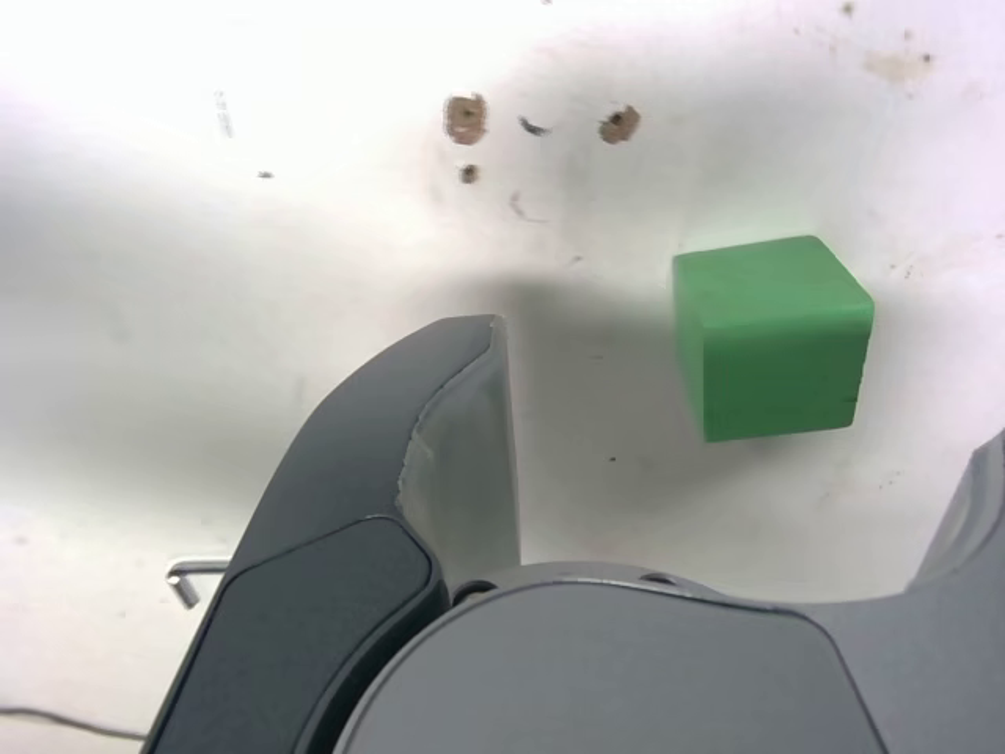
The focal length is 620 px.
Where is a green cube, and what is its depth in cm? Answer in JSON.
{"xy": [771, 336], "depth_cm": 15.0}
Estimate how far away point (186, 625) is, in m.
0.32
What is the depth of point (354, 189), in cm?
17.2
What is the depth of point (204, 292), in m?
0.19
